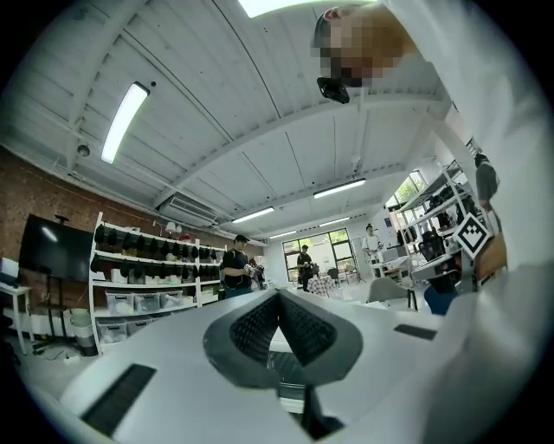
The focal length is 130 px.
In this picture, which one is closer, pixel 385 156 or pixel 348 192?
pixel 385 156

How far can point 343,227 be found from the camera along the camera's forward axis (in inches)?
222.26

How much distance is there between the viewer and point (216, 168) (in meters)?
2.247

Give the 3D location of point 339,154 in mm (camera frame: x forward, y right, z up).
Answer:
(2328, 1285, 1380)

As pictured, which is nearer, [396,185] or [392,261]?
[392,261]

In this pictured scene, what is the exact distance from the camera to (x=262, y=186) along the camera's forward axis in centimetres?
302.8

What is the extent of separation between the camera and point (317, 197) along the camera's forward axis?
3061 millimetres

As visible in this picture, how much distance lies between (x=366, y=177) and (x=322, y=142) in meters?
1.830

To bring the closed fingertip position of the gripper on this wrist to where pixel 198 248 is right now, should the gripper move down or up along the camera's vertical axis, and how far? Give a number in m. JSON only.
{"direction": "down", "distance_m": 0.574}

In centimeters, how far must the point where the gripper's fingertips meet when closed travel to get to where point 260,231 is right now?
567.4

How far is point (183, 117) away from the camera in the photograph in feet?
4.016

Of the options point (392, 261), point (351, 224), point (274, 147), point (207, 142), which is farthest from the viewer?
point (351, 224)

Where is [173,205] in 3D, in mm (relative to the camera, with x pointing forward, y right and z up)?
(2455, -2295, 390)

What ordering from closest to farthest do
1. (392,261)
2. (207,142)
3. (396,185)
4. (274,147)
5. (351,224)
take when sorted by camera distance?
1. (207,142)
2. (274,147)
3. (392,261)
4. (396,185)
5. (351,224)

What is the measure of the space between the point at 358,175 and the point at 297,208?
2172 millimetres

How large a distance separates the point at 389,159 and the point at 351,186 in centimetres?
133.8

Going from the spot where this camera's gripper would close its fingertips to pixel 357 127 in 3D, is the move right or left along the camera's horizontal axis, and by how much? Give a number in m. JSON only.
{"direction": "right", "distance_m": 1.364}

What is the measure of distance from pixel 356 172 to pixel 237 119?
2.937 metres

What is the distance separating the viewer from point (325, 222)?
545.4 cm

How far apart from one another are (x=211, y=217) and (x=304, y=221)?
3516 millimetres

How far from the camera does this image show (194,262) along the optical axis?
272.5 cm

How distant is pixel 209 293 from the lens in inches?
110.79

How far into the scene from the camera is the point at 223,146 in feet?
6.015

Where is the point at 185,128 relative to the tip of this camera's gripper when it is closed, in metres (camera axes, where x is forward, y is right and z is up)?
(1.269, -1.287, 1.375)

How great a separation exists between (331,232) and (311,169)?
391.5 centimetres

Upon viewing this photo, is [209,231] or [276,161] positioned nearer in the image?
[276,161]

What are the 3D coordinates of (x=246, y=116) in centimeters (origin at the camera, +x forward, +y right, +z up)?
(145.6, -40.9, 143.4)
